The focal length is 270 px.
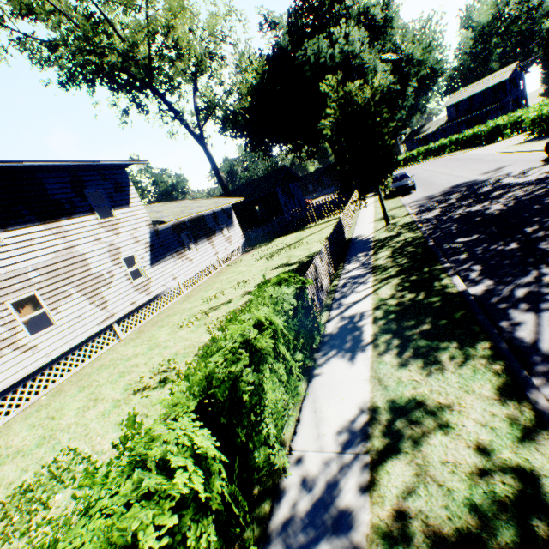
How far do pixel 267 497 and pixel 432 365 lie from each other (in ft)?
10.4

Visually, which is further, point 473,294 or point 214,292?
point 214,292

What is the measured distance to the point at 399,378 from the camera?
4520 millimetres

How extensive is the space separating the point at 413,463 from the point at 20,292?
13.1 meters

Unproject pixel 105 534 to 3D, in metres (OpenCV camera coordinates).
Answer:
(-1.21, 1.86, 1.96)

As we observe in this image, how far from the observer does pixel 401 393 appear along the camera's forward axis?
4.23 m

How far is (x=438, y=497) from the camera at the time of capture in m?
2.85

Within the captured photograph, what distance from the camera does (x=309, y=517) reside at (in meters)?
3.12

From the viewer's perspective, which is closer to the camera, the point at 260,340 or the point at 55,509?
the point at 260,340

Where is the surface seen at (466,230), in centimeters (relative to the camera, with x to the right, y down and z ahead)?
(697, -161, 998)

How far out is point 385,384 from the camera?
4.51m

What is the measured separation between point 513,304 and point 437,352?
210cm

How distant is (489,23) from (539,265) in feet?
335

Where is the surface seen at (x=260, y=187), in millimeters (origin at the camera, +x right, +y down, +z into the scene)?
(-1639, -10081, 31781)

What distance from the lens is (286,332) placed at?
526 centimetres

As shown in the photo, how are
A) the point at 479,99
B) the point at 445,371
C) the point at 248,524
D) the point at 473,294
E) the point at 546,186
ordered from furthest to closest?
the point at 479,99 → the point at 546,186 → the point at 473,294 → the point at 445,371 → the point at 248,524

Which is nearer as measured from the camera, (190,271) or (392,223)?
(392,223)

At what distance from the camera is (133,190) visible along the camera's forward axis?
15.8 meters

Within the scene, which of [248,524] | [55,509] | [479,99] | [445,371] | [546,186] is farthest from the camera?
[479,99]

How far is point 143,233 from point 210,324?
8.34 metres

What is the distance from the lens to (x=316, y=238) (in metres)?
18.8

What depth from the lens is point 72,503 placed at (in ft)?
15.6

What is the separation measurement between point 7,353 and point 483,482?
13106 millimetres
